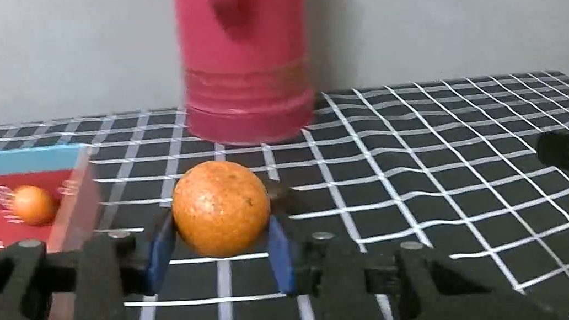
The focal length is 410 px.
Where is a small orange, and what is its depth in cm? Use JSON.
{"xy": [219, 203], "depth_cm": 14.2}
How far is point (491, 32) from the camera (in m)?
0.531
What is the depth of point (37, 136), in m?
0.484
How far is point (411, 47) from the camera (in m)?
0.538
